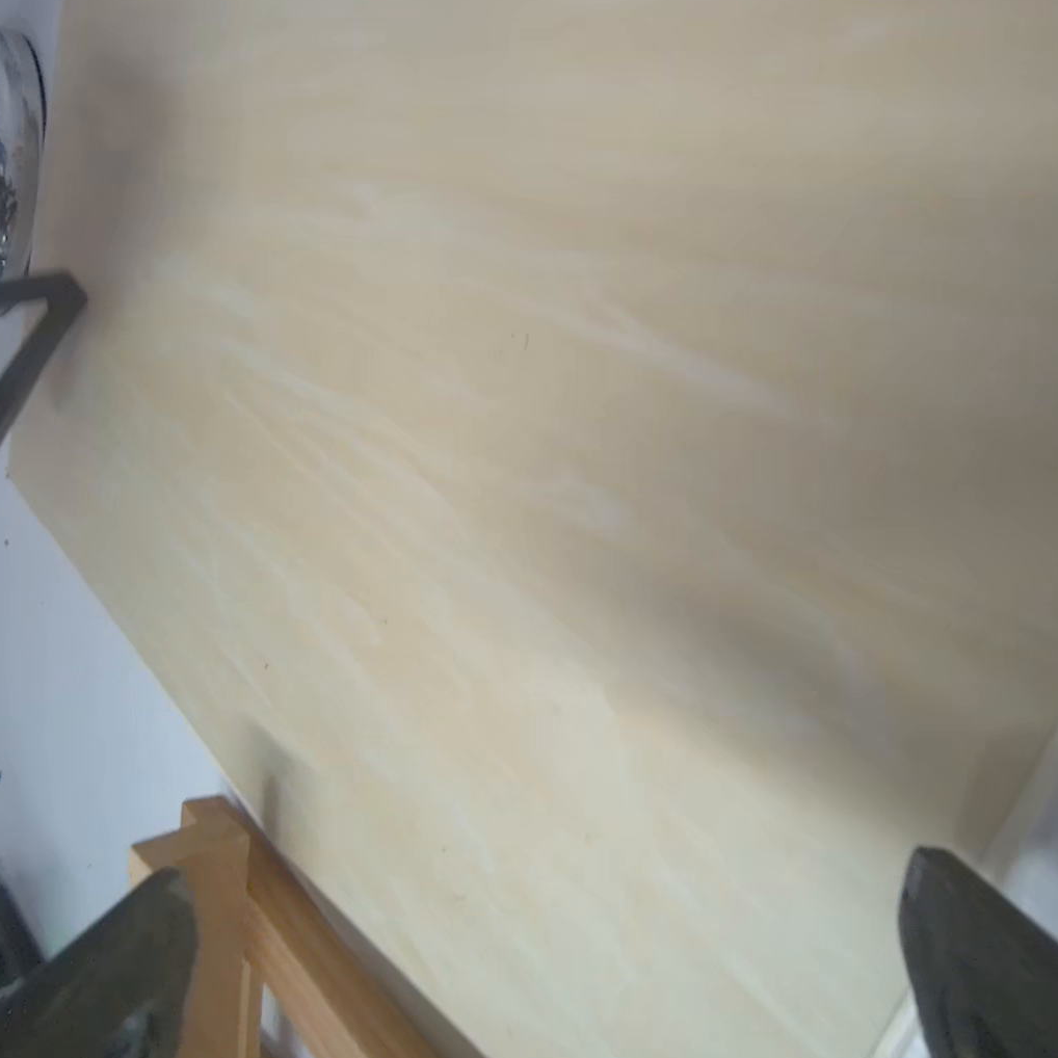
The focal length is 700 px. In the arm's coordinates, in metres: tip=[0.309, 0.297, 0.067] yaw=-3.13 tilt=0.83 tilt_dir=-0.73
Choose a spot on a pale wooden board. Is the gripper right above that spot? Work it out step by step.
Pale wooden board: at (692, 247)
Spot straight below the gripper: (658, 780)
Error right in the picture ~ 0.010 m
Error up in the picture ~ 0.097 m
Picture right, in the arm's axes = (cos(yaw), sin(yaw)) = (cos(-3.13), sin(-3.13)) = (-1.000, -0.012)
Picture up, in the arm's axes = (-sin(yaw), cos(yaw)) = (0.012, -1.000)
Move = error right * picture right + error up * picture up = 0.010 * (-1.000, -0.012) + 0.097 * (0.012, -1.000) = (-0.009, -0.097) m
Target = tip + move = (0.309, 0.297) + (-0.009, -0.097) = (0.300, 0.200) m
Distance to move = sqrt((-0.009)**2 + (-0.097)**2) = 0.097 m
Lined up (within 0.02 m)? 0.097 >= 0.02, so no
